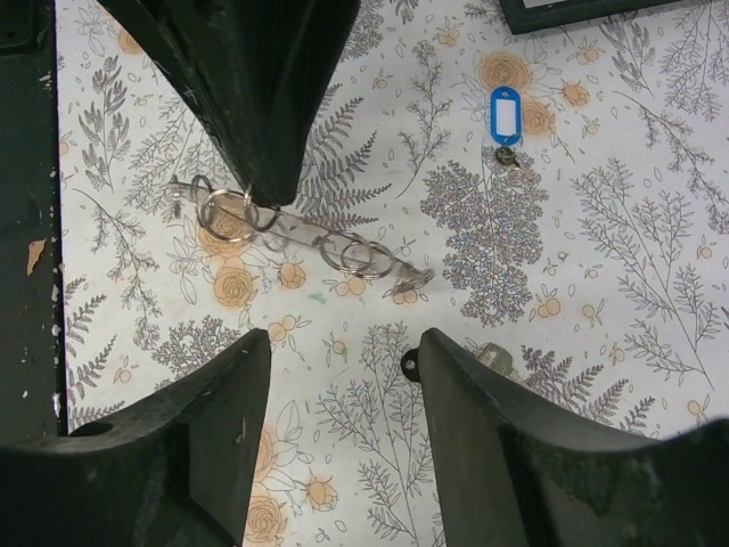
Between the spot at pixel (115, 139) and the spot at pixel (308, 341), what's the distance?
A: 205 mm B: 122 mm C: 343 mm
A
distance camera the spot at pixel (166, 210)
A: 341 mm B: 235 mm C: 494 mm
A
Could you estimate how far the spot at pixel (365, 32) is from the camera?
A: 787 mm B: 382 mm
B
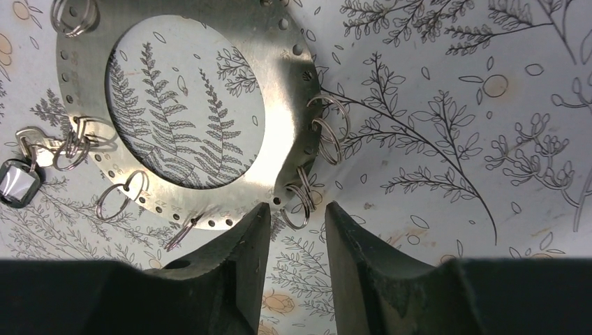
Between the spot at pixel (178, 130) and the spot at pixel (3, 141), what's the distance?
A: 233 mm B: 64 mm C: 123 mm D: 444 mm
C
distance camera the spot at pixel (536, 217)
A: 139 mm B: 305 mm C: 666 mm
A
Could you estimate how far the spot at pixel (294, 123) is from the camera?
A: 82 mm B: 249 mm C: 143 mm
C
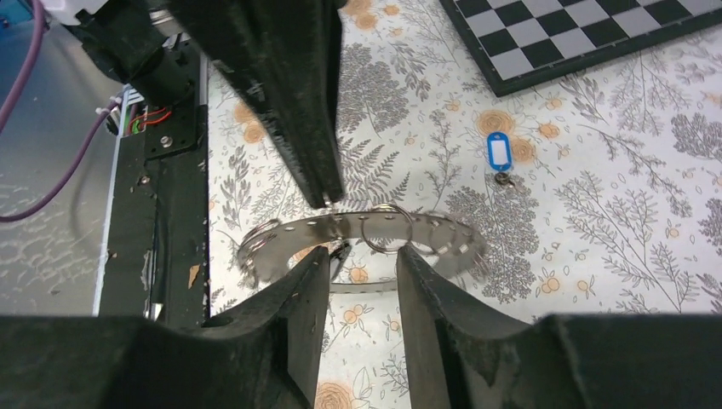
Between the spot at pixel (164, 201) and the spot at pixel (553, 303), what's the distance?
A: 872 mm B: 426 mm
B
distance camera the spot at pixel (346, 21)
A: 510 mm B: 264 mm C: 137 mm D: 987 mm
A
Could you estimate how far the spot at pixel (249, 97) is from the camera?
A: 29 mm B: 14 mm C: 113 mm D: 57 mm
C
